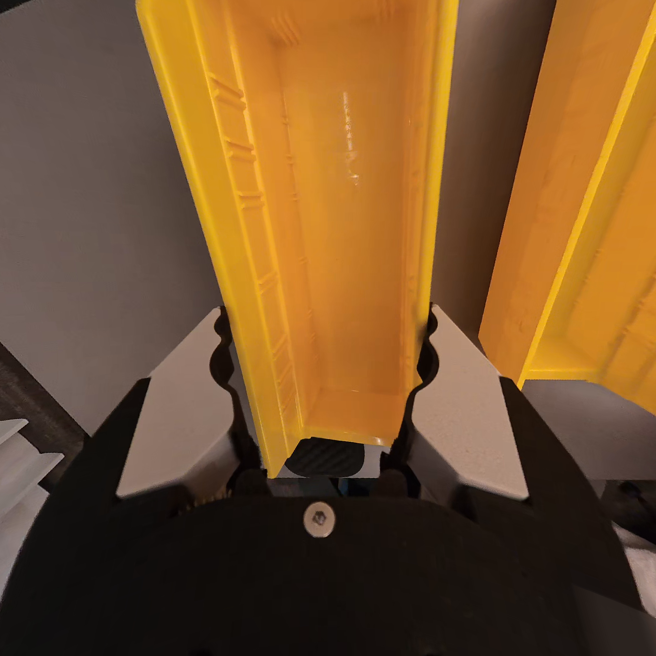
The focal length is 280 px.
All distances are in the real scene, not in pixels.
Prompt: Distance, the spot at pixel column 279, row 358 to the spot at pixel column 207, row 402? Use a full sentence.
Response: As the crow flies, the spot at pixel column 279, row 358 to the spot at pixel column 207, row 402 is 11.4 cm.

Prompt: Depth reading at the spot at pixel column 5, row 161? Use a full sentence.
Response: The spot at pixel column 5, row 161 is at a depth of 24.6 cm.

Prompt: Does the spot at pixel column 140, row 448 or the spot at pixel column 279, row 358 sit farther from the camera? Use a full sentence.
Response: Of the two, the spot at pixel column 140, row 448 and the spot at pixel column 279, row 358, the farther is the spot at pixel column 279, row 358.

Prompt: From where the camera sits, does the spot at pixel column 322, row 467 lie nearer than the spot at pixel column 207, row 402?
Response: no

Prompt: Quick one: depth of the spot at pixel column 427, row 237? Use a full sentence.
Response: Looking through the camera, the spot at pixel column 427, row 237 is about 11.9 cm away.

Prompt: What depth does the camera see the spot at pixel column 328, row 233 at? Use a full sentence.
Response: In this image, the depth of the spot at pixel column 328, row 233 is roughly 20.9 cm.

